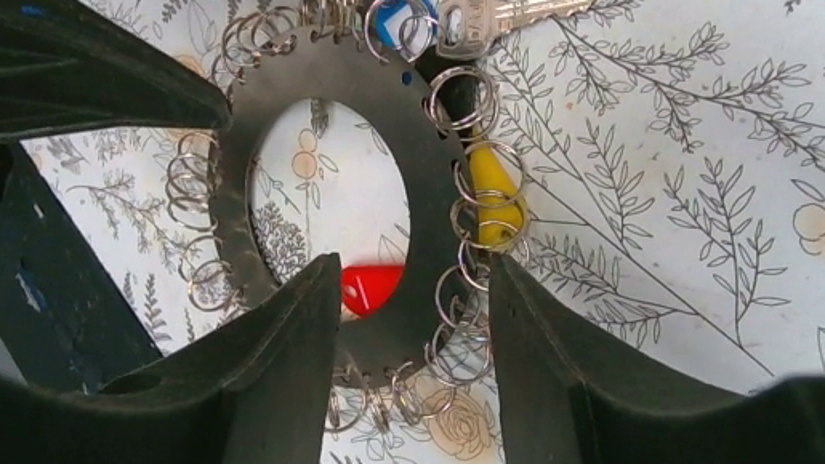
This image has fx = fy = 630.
- Which is closer to the gripper's fingertips, the yellow tag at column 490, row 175 or the silver key at column 473, row 18?
A: the yellow tag
B: the silver key
- A
- Would the red-tagged key at column 370, row 284 be close enough for the gripper fingertips to reach if they can move at most 130 mm in a straight line?
A: Yes
B: No
- A
